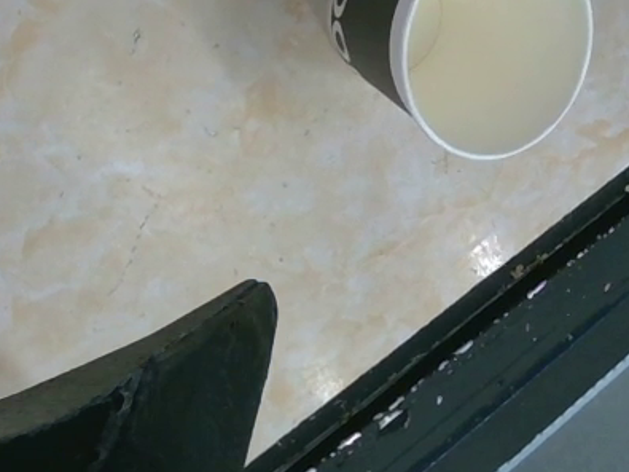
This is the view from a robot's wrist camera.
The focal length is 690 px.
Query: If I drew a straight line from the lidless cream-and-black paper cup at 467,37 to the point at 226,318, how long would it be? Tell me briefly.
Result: Estimated: 10.0 in.
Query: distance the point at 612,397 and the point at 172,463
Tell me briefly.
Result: 19.6 in
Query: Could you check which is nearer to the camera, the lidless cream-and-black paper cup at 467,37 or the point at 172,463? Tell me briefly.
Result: The point at 172,463 is in front.
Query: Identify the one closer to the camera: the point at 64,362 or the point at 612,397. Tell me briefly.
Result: The point at 64,362.
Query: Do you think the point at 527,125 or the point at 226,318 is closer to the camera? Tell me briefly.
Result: The point at 226,318 is in front.
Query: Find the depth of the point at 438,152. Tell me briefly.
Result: That's 15.4 in.
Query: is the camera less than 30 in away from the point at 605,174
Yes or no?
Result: yes
